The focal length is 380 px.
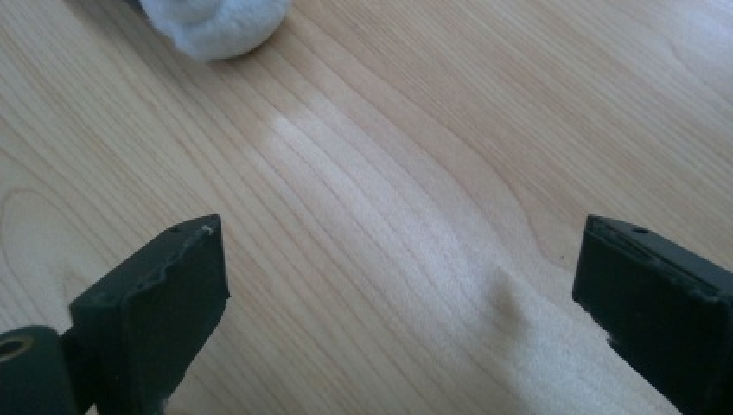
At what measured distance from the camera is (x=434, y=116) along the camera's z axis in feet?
0.477

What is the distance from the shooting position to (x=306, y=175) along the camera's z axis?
13.7cm

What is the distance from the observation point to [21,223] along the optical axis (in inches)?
5.22

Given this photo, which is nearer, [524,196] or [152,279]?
[152,279]

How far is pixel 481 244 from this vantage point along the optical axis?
12.8cm

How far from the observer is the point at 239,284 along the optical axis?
12.4 centimetres

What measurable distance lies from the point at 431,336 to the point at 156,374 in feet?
0.260

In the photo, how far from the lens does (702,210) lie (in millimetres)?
131

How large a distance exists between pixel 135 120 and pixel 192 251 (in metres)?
0.101

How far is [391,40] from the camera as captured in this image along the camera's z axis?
159mm

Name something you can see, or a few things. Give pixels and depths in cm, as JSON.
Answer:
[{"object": "plush toy", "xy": [215, 21], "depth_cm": 12.6}]

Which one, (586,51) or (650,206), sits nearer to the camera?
(650,206)

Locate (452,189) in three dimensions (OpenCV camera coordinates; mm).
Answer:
(31, -6, 135)

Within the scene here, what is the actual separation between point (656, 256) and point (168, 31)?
0.510 ft

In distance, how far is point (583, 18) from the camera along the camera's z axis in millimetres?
162

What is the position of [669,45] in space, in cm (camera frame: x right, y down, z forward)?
(12.7, -6.7, 15.6)

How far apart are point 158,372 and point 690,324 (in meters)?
0.089
